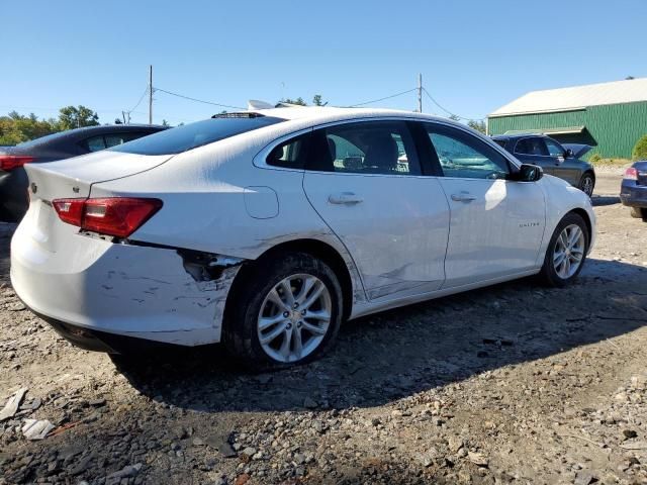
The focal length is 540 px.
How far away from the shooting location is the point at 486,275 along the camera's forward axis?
4383mm

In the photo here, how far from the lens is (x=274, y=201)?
309 centimetres

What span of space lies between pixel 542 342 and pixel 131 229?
114 inches

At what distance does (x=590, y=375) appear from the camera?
3350 mm

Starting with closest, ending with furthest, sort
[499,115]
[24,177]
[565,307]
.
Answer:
[565,307] < [24,177] < [499,115]

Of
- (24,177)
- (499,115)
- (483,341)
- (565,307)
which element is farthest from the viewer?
(499,115)

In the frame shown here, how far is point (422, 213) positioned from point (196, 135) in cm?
160

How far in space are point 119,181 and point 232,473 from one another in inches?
59.8

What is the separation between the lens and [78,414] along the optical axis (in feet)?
9.26

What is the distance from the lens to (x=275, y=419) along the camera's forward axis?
2.78 m

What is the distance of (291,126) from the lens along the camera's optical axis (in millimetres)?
3398

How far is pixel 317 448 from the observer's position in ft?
8.34

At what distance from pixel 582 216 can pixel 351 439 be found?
3.86 m

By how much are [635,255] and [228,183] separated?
5.84 metres

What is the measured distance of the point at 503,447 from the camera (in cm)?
256

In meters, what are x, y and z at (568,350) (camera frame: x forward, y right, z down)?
(3.74, 1.68, 0.74)

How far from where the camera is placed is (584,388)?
3.17 metres

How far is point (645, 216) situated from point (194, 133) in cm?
918

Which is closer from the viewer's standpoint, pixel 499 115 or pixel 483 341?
pixel 483 341

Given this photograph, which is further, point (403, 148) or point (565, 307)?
point (565, 307)

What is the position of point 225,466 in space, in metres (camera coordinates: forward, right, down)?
(2.39, -0.43, 0.98)

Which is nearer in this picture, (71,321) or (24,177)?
(71,321)

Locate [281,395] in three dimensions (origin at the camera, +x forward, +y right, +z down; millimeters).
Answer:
(3016, -233, 849)
